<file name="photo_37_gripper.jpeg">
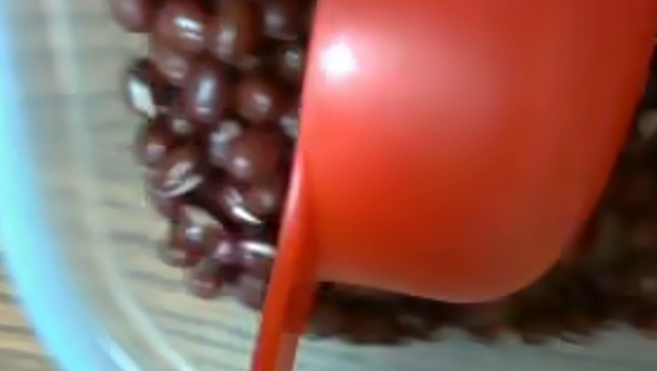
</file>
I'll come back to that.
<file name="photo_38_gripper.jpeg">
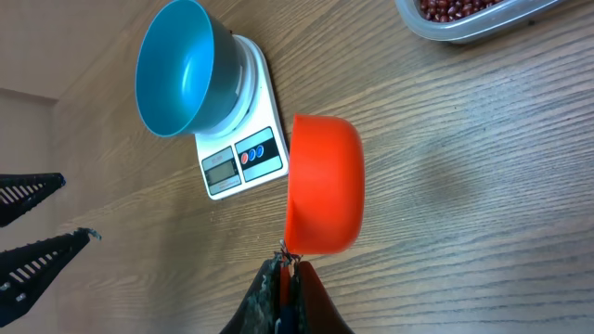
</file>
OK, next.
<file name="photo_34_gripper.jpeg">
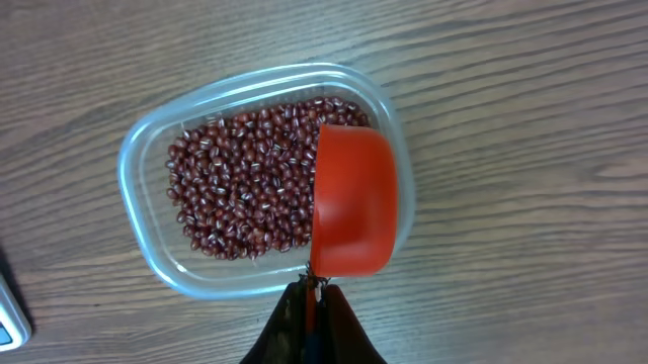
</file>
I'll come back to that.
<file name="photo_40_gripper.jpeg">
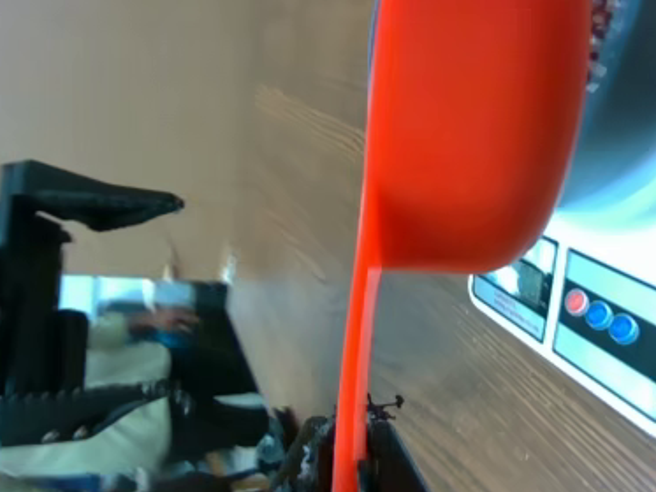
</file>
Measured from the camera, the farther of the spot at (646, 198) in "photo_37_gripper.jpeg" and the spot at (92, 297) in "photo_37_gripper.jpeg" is the spot at (92, 297) in "photo_37_gripper.jpeg".
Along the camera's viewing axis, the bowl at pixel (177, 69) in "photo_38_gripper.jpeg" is 440 millimeters out.
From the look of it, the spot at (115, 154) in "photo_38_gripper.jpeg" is 660 millimeters from the camera.
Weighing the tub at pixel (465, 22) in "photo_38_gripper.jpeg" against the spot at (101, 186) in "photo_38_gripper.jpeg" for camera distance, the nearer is the tub at pixel (465, 22) in "photo_38_gripper.jpeg".
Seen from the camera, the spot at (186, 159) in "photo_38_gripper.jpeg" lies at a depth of 507 millimeters.
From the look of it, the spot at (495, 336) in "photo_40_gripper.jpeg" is 348 millimeters from the camera.
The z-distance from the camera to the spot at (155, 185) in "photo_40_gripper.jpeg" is 986 millimeters.
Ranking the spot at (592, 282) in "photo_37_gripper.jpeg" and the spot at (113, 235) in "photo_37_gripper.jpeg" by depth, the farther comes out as the spot at (113, 235) in "photo_37_gripper.jpeg".
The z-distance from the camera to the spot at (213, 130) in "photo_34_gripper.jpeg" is 205 millimeters.
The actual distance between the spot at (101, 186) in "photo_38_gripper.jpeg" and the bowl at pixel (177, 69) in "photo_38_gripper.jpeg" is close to 420 millimeters.
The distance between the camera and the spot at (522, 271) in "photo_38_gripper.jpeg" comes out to 241 millimeters.
